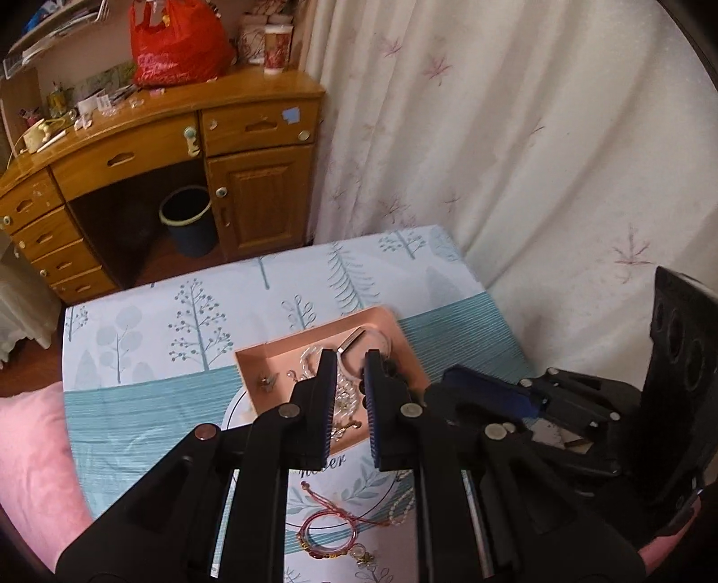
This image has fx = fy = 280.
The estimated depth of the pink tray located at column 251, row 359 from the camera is 28 centimeters.
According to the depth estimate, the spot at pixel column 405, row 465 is 7 centimeters from the camera.
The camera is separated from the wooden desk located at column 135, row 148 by 60 centimeters.
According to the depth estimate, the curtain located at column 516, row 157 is 34 centimeters from the camera.
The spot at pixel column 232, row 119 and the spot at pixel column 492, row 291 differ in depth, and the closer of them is the spot at pixel column 492, row 291.
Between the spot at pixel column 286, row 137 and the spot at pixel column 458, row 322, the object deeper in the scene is the spot at pixel column 286, row 137.
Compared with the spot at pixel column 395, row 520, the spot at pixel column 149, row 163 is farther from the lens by 45 centimeters.
